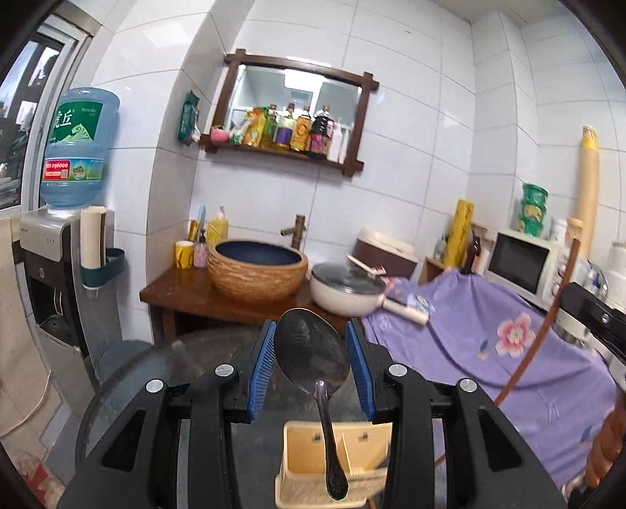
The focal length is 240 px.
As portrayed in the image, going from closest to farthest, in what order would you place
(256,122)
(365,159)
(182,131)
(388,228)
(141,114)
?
(141,114)
(182,131)
(256,122)
(365,159)
(388,228)

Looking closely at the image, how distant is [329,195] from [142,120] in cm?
88.5

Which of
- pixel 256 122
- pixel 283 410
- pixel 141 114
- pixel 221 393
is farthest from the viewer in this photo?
pixel 256 122

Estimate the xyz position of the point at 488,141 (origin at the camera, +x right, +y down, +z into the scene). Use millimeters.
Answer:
(1015, -701, 968)

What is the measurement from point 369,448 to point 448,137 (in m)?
1.473

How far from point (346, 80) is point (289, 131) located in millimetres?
424

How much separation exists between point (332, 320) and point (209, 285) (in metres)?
0.472

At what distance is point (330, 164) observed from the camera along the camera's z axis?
3.310 ft

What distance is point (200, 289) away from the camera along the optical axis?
2.644ft

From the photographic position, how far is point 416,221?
47.61 inches

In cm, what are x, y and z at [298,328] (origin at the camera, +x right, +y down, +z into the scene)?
(-0.7, 3.4, 12.0)

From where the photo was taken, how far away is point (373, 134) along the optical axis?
105.2 cm

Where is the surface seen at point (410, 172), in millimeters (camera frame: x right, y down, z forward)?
(515, -477, 1128)

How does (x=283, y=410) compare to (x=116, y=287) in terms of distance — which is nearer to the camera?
(x=283, y=410)

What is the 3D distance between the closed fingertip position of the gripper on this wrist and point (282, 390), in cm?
40.1

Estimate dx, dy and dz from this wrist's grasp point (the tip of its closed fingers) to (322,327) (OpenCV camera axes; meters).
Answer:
(0.005, -0.002, -0.012)

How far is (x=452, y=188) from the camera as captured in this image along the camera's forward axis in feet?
3.866

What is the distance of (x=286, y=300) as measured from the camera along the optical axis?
0.872 metres

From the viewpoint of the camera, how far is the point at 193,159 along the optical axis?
0.936 m

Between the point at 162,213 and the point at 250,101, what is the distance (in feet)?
2.211

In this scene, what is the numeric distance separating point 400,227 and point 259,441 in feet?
3.803

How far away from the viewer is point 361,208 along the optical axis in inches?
45.48

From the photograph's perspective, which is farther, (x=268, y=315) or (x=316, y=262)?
(x=316, y=262)

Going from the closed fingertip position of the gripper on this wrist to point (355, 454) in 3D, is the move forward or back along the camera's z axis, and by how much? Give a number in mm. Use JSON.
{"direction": "forward", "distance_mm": 111}

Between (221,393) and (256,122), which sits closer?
(221,393)

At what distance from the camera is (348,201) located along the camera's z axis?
1.138 meters

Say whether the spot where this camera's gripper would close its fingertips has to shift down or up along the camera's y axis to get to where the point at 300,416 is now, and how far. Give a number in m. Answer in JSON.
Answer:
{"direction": "down", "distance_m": 0.257}
